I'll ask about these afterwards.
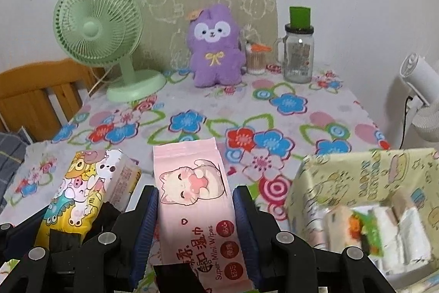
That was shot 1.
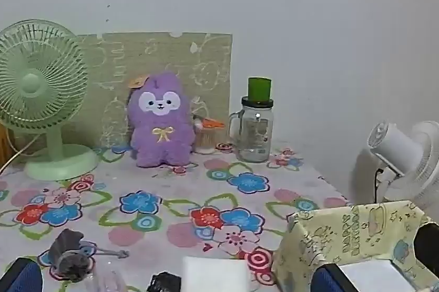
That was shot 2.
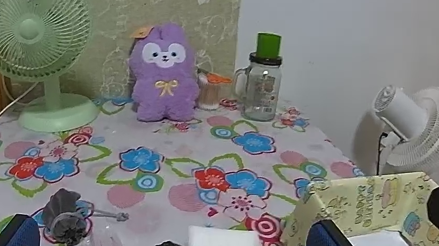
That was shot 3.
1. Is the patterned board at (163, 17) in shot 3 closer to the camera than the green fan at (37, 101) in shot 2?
No.
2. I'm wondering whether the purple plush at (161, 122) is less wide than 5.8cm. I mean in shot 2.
No.
